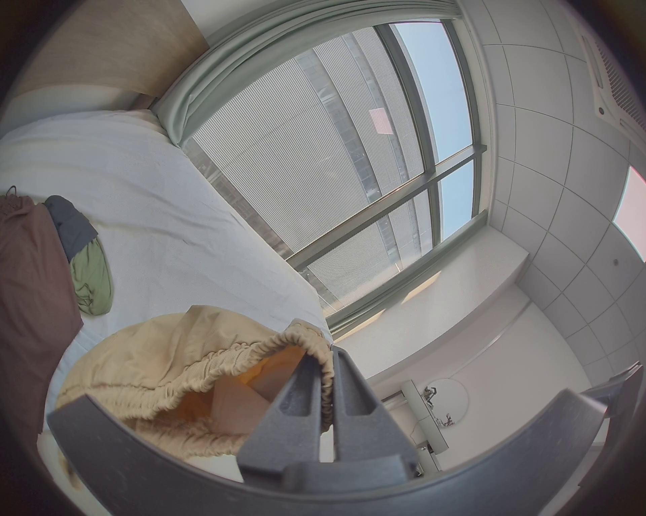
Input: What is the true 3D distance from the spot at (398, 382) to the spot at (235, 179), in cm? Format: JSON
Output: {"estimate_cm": 303.7}
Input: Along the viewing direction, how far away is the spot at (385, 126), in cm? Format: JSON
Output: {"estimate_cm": 115.2}
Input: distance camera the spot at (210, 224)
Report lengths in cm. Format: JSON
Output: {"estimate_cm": 72.2}
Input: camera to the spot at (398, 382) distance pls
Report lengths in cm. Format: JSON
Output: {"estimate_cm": 204.9}
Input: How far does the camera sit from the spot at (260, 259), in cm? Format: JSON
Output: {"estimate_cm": 103.4}
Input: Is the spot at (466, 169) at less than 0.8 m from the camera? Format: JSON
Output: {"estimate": false}
